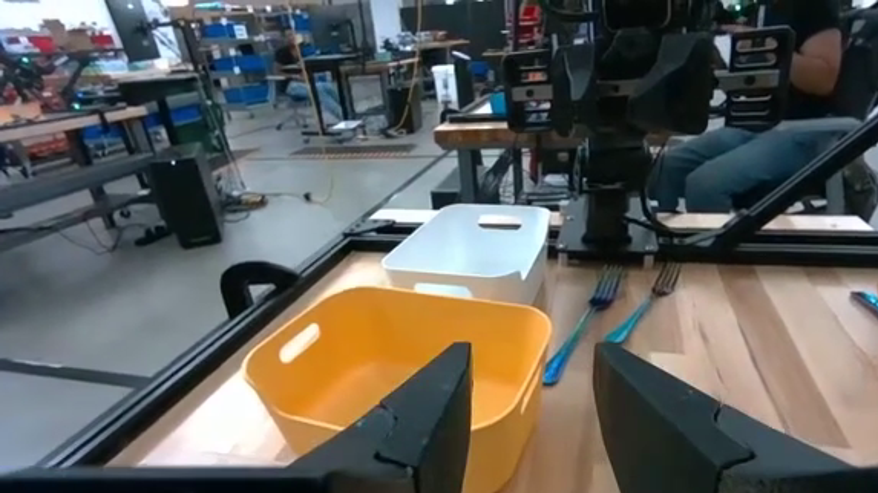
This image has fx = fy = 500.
Q: is it lined up with the white bin located at x=475, y=253 within 4 cm or not
Answer in JSON.
A: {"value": false}
Q: distance left right from fingers to the teal handle located at x=624, y=331, in cm? Answer in JSON. Count right as positive.
A: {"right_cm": 11.9}
Q: Need the left-right offset of the orange bin located at x=345, y=352 wrt the fingertips. [cm] Answer in JSON. Positive means right.
A: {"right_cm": -14.4}
Q: How far does the white bin located at x=475, y=253 lie from the point of view of this shot, in cm? Answer in JSON.
A: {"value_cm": 51.0}
